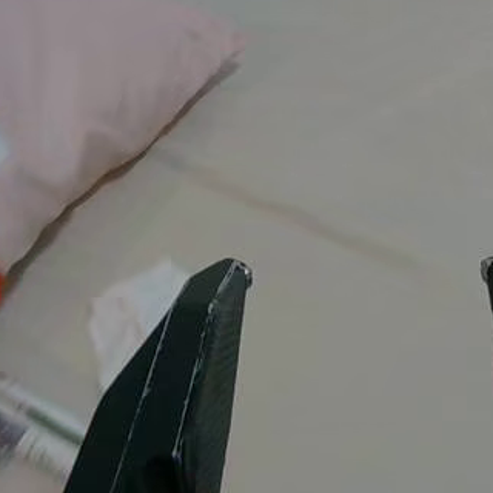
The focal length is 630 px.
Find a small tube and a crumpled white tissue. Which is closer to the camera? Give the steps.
Small tube: at (17, 419), depth ≈ 36.8 cm
Crumpled white tissue: at (133, 302), depth ≈ 44.3 cm
Comparison: 36.8 < 44.3
Closer to the camera: small tube
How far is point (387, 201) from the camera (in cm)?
54.9
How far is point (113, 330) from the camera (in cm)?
42.6
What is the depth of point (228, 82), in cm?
63.9
